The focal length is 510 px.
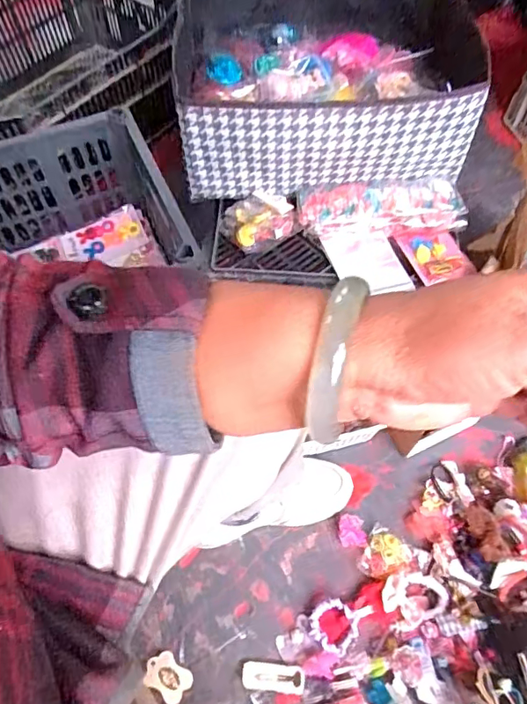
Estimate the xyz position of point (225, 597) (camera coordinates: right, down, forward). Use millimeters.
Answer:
(-51, 332, 694)

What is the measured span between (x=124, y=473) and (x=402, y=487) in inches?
21.40

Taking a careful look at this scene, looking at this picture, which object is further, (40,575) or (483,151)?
(483,151)

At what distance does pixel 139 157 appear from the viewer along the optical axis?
844 millimetres

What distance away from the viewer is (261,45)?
835mm

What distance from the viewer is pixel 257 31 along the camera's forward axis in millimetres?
823

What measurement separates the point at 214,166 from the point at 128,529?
55.4 cm

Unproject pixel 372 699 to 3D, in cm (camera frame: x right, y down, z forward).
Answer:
(13.3, 42.3, 62.2)

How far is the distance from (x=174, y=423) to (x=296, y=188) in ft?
1.968

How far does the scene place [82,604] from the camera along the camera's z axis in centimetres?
31.9

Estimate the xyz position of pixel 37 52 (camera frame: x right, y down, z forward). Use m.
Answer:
(-0.594, -0.788, 1.357)

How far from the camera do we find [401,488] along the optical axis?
30.10 inches

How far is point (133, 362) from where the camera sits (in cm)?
22.8

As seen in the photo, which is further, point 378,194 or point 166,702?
point 378,194

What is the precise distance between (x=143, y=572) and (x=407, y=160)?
0.637 m

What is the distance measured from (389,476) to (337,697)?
0.295 metres

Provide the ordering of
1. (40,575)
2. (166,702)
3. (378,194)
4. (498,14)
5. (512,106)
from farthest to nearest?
(498,14)
(512,106)
(378,194)
(166,702)
(40,575)

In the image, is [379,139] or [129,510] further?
[379,139]

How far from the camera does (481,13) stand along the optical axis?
128.6 cm

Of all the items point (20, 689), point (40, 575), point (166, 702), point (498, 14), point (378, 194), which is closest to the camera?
point (20, 689)

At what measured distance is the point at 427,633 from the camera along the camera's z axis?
0.651 metres

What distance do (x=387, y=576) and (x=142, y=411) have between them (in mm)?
571

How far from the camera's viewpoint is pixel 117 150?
2.764 feet
